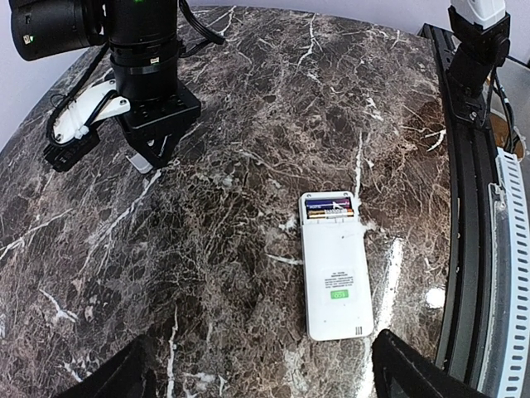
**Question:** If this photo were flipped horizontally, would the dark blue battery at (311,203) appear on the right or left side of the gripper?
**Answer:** Left

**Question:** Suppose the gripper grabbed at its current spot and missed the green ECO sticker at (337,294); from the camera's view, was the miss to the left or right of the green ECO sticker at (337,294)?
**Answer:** Left

